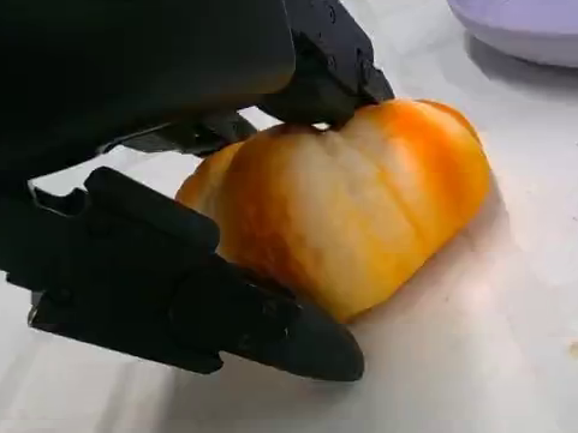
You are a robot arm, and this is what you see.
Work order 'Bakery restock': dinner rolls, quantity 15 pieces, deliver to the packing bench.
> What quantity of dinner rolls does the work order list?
The work order lists 15 pieces of dinner rolls.
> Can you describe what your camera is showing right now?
My black gripper fingers are closed around a golden-brown, bread-like item with paler bands. It is just above or resting on a white surface. Part of a pale purple object shows in the upper right corner.
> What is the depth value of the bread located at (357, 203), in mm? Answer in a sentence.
I'd say 128 mm.
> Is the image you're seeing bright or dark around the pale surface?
Bright, nearly washed out.
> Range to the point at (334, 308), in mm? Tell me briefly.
About 129 mm.
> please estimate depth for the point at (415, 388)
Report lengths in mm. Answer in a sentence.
That's 125 mm.
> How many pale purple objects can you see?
I can see one pale purple object, partly cut off by the edge of the view.
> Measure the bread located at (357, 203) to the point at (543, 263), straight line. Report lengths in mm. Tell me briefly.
Best guess: 60 mm.
